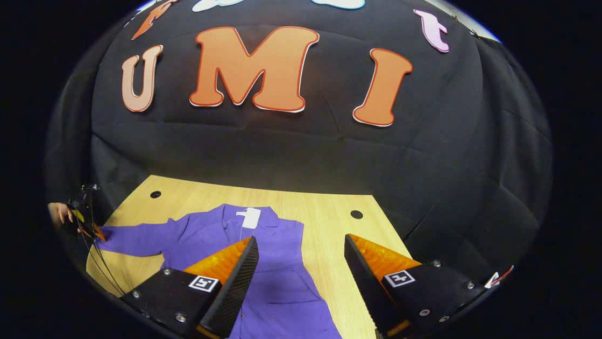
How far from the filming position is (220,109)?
0.451 metres

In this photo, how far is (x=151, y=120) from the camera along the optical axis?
435mm

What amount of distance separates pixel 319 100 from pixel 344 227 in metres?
0.480

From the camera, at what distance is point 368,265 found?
9.1 centimetres

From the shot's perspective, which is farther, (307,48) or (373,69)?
(373,69)

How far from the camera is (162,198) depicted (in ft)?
1.728

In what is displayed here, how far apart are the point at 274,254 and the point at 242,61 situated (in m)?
0.590

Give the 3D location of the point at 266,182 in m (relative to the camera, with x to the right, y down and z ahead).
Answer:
(-0.140, 0.058, 0.683)

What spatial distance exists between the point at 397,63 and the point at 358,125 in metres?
0.274

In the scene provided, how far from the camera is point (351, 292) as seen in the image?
0.318 meters

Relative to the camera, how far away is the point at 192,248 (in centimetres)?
34.7

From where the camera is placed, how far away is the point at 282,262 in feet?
1.278

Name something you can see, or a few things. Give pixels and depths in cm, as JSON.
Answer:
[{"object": "purple garment", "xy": [272, 271], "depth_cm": 35.2}]

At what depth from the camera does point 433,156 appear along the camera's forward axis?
591 millimetres

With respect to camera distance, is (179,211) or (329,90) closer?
(329,90)

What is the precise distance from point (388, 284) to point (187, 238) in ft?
1.693

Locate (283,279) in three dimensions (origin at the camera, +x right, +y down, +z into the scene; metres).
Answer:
(-0.038, 0.297, 0.336)

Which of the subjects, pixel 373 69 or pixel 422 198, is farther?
pixel 422 198
